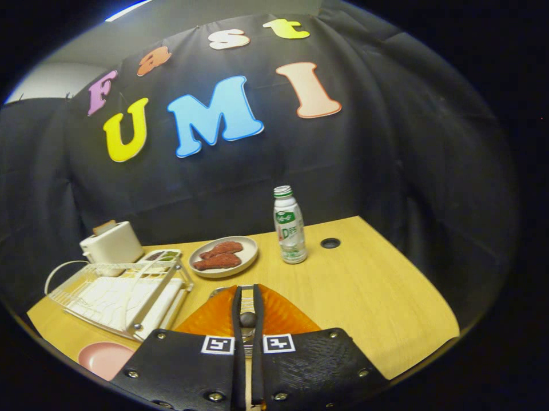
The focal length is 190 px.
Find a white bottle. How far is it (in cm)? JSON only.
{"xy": [287, 213], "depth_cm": 36.6}
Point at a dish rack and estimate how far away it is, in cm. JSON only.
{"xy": [127, 303], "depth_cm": 32.6}
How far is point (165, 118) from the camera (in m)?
0.600
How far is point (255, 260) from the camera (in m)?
0.474
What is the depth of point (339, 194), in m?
0.583
